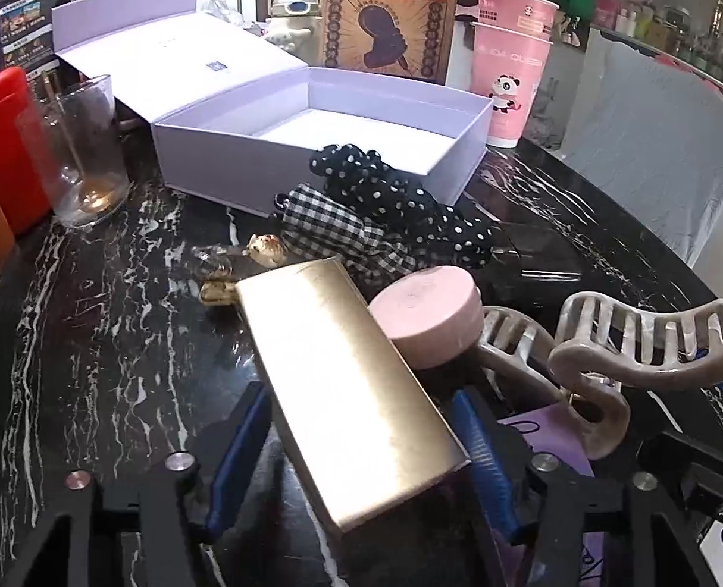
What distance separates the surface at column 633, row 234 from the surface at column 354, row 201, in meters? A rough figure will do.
0.27 meters
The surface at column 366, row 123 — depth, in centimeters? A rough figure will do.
37 centimeters
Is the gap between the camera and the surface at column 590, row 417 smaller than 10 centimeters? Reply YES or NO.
NO
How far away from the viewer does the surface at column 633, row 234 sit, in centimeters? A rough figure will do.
26 centimeters
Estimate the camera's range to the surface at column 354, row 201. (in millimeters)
165 millimeters
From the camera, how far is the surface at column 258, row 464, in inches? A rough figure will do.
5 inches
